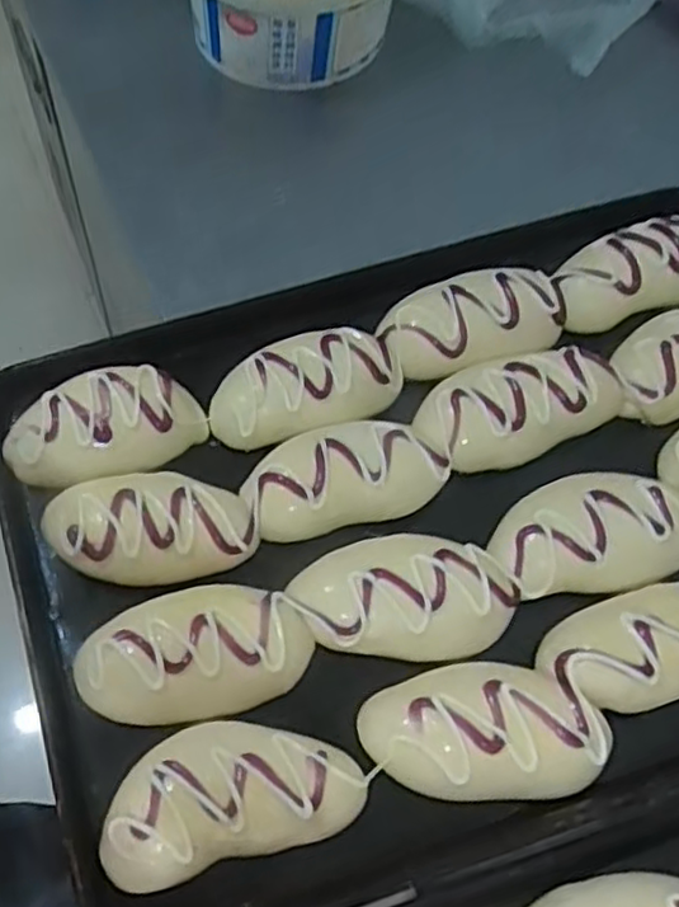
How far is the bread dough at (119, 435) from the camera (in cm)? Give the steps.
Endpoints: (2, 455), (205, 412)
True size ≈ 14.6 cm
Size in the image = √((205 − 2)² + (455 − 412)²) = 208 px
Focal length ≈ 810 px
Distance = focal length × true size / size in the image = 810 × 14.6 / 208 = 56.9 cm
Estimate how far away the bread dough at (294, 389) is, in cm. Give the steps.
Endpoints: (207, 418), (397, 362)
True size ≈ 14.3 cm
Size in the image = √((397 − 207)² + (418 − 362)²) = 198 px
Distance = focal length × true size / size in the image = 810 × 14.3 / 198 = 58.5 cm
